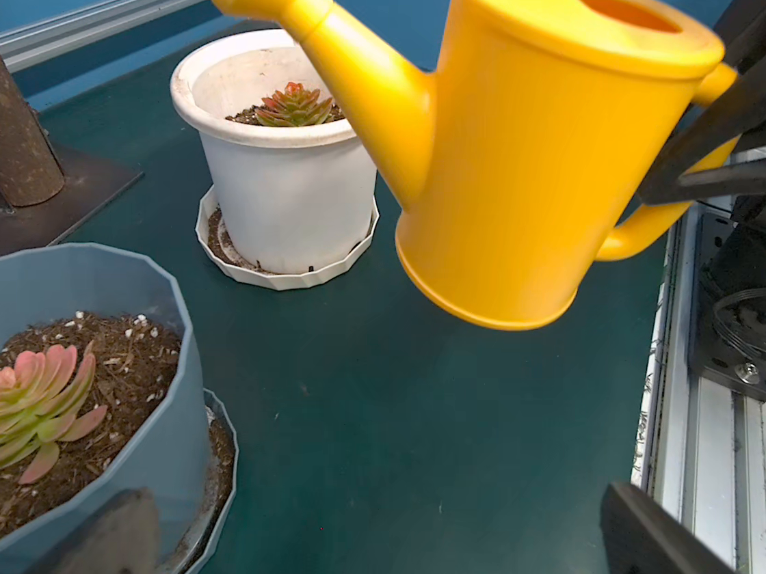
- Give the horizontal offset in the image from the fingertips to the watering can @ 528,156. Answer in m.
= 0.050 to the right
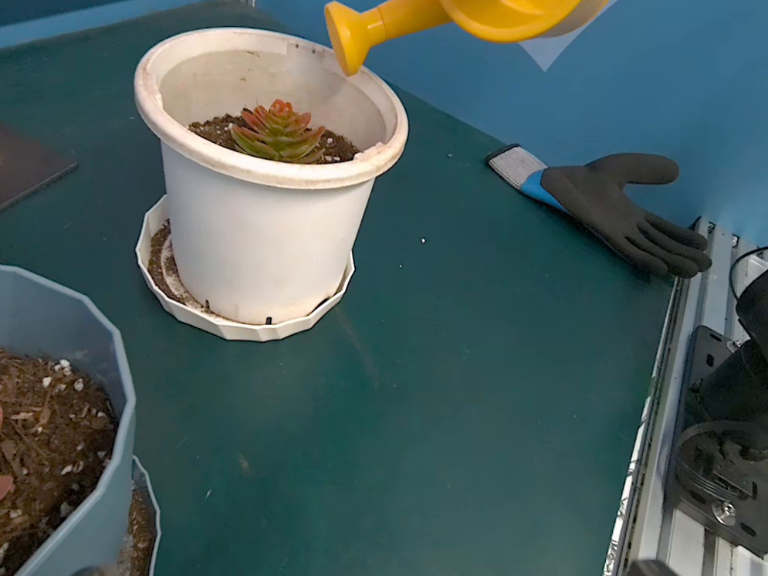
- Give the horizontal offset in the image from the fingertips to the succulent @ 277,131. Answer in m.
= 0.062 to the left
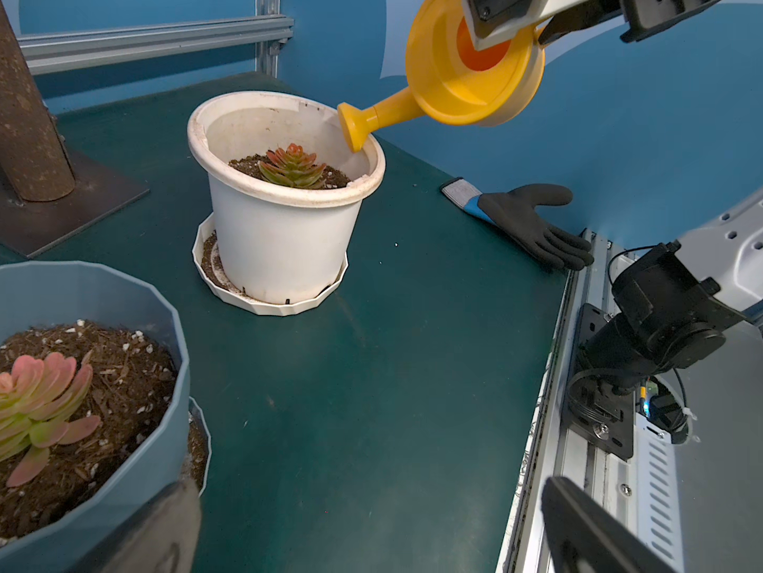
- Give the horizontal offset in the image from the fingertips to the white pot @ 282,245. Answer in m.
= 0.075 to the left
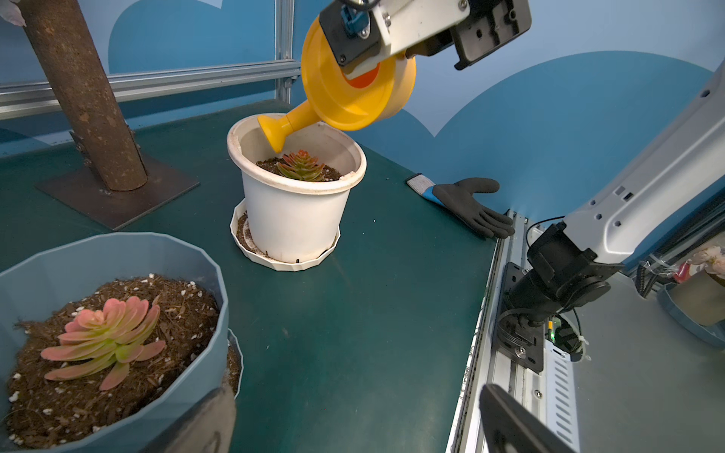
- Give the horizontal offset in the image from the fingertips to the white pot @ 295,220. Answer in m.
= 0.074 to the left
